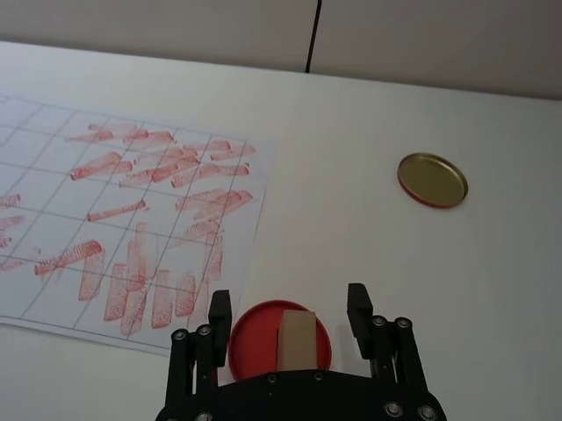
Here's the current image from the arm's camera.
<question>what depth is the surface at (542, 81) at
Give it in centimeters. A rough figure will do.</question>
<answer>43 cm from the camera.</answer>
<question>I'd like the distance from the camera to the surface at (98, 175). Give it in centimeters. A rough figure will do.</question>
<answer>Depth: 29 cm.</answer>
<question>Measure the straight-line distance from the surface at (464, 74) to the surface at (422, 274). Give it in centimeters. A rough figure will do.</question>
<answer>Around 29 cm, point to point.</answer>
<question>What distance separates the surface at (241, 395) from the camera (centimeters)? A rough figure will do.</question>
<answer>I'd estimate 10 cm.</answer>
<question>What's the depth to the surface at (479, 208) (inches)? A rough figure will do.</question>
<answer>It's roughly 13 in from the lens.</answer>
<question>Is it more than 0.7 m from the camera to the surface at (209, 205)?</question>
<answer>No</answer>
